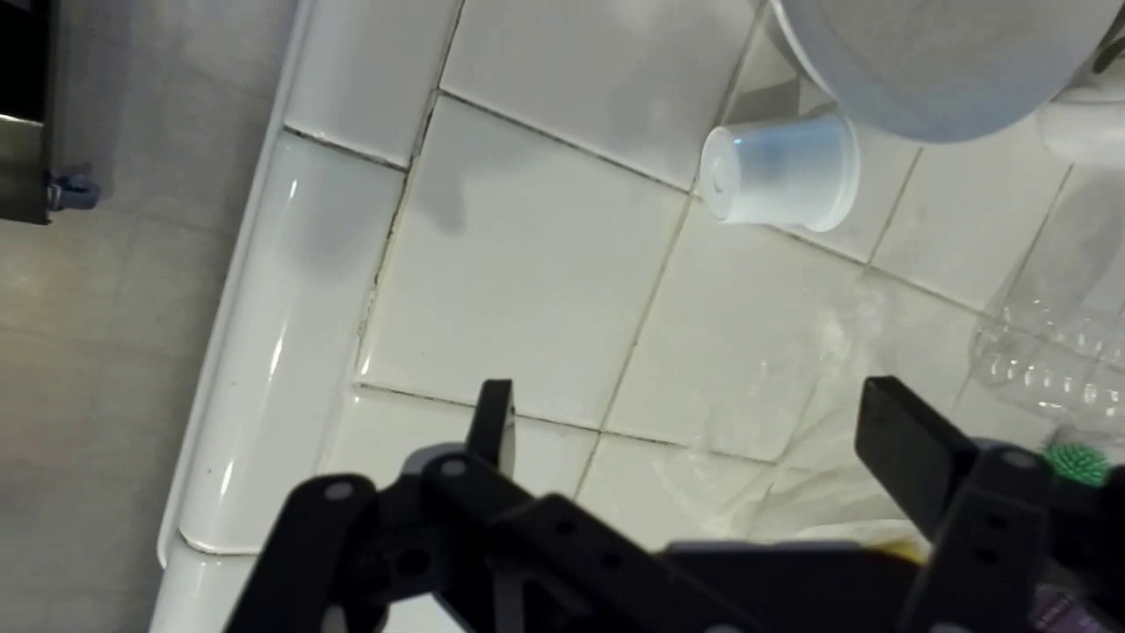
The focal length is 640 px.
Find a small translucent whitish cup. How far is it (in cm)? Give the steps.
Pixel: (782, 171)
Opposite edges: (700, 163), (860, 172)
Size in pixels = √((860 − 700)² + (172 − 163)²) = 160 px
Real size ≈ 5.9 cm
Distance = focal length × real size / size in pixels = 640 × 5.9 / 160 = 23.6 cm
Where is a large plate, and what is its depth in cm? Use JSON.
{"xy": [949, 70], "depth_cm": 26.6}
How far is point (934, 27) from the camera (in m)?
0.263
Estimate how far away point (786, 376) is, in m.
0.320
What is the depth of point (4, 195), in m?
0.826
